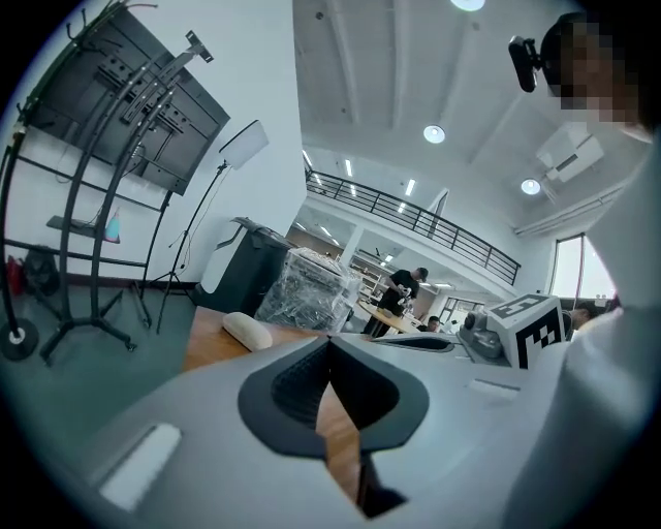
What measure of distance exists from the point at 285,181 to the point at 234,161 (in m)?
1.196

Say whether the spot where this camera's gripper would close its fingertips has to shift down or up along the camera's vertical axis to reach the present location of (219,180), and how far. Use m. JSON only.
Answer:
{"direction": "up", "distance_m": 0.826}

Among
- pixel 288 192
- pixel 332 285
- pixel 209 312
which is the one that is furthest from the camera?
pixel 288 192

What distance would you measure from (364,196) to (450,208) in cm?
288.1

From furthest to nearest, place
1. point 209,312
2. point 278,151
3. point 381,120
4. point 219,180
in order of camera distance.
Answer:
point 381,120 → point 278,151 → point 219,180 → point 209,312

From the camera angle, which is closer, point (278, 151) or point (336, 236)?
point (278, 151)

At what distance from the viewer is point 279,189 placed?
6.915 ft

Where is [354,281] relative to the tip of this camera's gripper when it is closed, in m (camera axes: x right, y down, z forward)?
(0.156, 0.078, 0.892)

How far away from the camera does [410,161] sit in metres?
4.344

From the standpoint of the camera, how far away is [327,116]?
4.391 m

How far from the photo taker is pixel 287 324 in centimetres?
88.6

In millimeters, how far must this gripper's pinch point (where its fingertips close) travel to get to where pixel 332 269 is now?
842

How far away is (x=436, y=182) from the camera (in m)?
4.205

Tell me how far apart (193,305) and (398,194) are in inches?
277.63

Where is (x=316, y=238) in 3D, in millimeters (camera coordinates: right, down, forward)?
(-526, -941, 6202)

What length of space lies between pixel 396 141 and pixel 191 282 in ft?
20.437

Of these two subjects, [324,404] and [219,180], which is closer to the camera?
[324,404]

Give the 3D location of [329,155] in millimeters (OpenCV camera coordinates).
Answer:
(15, -4351, 5675)

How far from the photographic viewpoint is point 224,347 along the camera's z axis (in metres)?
0.325

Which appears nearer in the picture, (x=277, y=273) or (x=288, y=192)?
(x=277, y=273)

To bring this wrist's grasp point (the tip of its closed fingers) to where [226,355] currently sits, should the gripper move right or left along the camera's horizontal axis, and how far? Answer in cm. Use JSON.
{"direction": "left", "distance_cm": 25.8}

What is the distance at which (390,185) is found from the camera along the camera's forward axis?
574.8 centimetres

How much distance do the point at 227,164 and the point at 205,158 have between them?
266mm

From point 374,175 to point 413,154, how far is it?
1.805 m

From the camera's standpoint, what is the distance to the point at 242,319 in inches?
15.70

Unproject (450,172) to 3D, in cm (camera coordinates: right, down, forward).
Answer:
(378.0, -279.7, 374.4)

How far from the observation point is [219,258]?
130.7 centimetres
